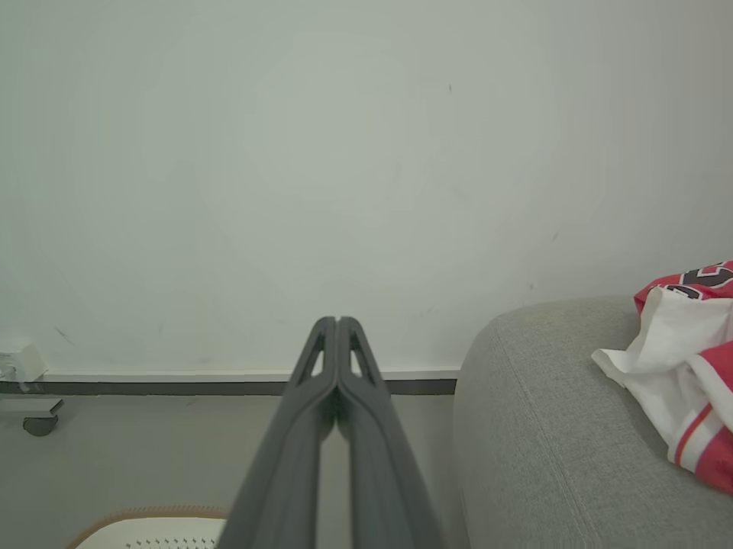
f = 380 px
Measured from the camera, the farther of the spot at pixel x=705, y=186 and the spot at pixel x=517, y=439 is the spot at pixel x=705, y=186.
The depth of the spot at pixel x=625, y=247 is 66.2 centimetres.
Along the camera's viewing axis, the spot at pixel x=310, y=85 is 59.3 centimetres out.
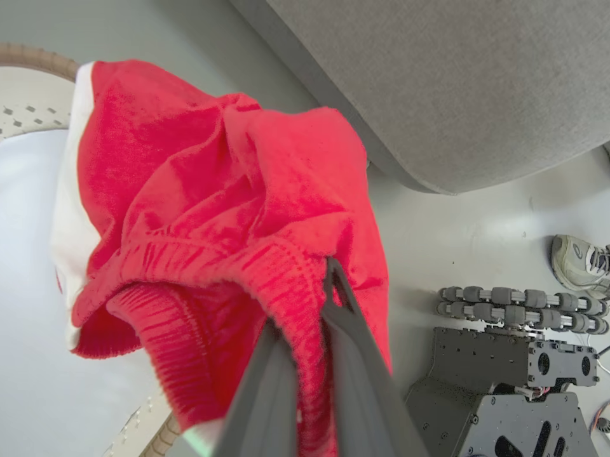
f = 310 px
Measured from the camera, the farther of the spot at pixel x=399, y=251 and the spot at pixel x=475, y=410 is the spot at pixel x=399, y=251.
The depth of the spot at pixel x=504, y=356 is 33.7 centimetres.
Along the camera's viewing axis, the spot at pixel x=1, y=202 is 25.2 centimetres out.
